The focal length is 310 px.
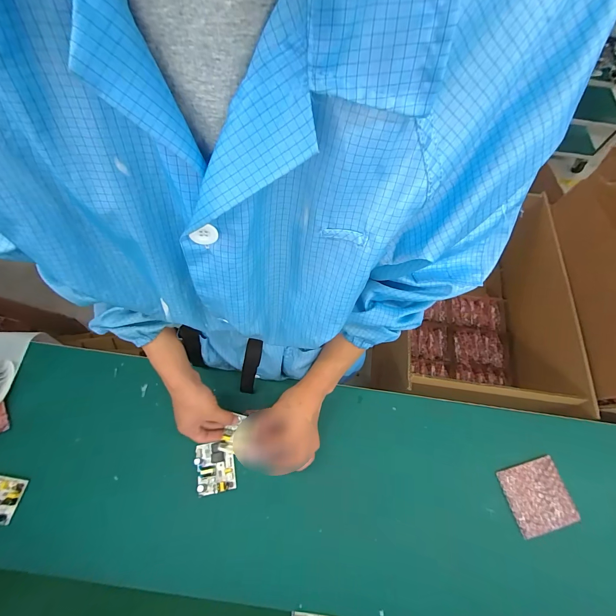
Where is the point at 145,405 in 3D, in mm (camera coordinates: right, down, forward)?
(-320, 192, 603)

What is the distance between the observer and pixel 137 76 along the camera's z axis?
143mm

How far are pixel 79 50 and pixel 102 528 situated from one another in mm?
670

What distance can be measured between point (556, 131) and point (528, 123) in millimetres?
21

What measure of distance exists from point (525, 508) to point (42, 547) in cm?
81.2

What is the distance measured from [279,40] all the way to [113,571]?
741 millimetres

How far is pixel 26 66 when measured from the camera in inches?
6.13

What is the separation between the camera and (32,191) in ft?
0.673

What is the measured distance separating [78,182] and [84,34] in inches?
3.88

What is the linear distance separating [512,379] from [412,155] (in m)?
0.925

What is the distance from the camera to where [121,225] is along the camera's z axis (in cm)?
23.1

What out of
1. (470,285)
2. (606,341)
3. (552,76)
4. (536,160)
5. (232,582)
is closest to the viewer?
(552,76)

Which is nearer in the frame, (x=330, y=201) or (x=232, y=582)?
(x=330, y=201)

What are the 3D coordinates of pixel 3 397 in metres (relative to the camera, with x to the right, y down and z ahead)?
(-0.573, 0.168, 0.579)

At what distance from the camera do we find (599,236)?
717mm

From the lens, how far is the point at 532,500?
21.71 inches

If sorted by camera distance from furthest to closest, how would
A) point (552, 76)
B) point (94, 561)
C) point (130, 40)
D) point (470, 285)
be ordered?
point (94, 561) → point (470, 285) → point (552, 76) → point (130, 40)

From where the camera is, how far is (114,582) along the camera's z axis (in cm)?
50.7

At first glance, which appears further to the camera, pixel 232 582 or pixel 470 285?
pixel 232 582

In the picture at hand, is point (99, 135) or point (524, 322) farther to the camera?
point (524, 322)

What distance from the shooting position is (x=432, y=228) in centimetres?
24.6

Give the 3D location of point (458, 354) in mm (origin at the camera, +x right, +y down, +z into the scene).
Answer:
(441, 136, 903)

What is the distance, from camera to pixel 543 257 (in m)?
0.856
